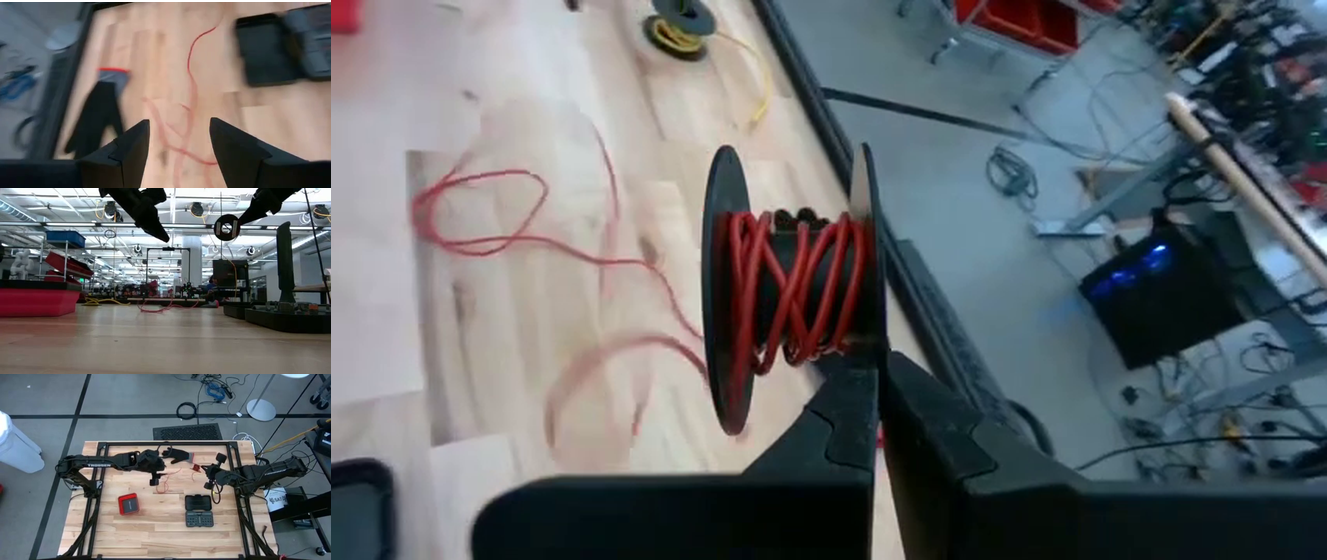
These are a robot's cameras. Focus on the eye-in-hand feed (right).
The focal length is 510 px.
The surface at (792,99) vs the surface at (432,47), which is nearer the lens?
the surface at (432,47)
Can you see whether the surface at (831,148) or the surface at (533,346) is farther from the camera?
the surface at (831,148)
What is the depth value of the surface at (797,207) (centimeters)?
48.5 cm
